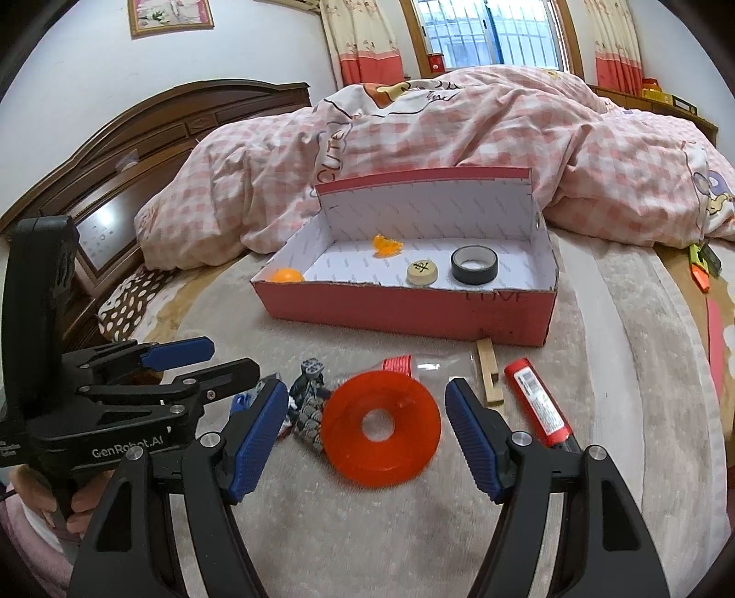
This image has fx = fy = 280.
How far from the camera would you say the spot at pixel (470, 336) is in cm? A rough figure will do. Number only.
20
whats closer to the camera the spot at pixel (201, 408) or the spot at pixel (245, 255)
spot at pixel (201, 408)
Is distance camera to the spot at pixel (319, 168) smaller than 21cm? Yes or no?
no
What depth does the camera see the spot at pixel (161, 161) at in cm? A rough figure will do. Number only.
78
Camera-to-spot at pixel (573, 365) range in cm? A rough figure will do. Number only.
16
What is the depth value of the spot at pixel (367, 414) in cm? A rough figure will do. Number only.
17
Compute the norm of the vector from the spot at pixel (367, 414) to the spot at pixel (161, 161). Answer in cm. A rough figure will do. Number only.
121
